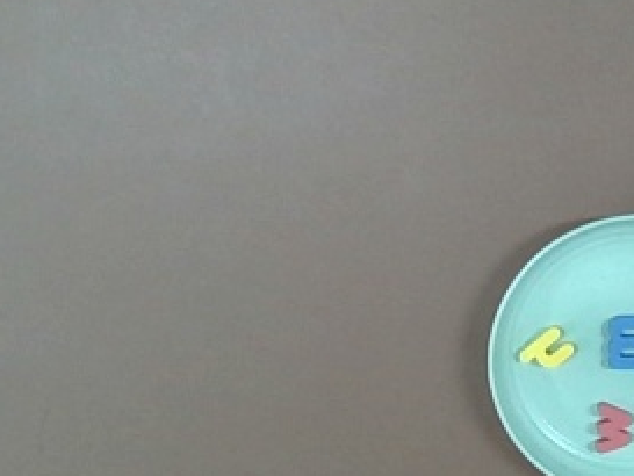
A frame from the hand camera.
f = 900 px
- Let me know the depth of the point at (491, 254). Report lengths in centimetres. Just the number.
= 60.7
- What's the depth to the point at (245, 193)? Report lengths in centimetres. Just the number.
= 63.3
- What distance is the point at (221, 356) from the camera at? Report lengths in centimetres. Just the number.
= 65.4
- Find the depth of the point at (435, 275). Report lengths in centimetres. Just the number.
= 61.7
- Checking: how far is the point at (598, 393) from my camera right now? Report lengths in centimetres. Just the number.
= 60.1
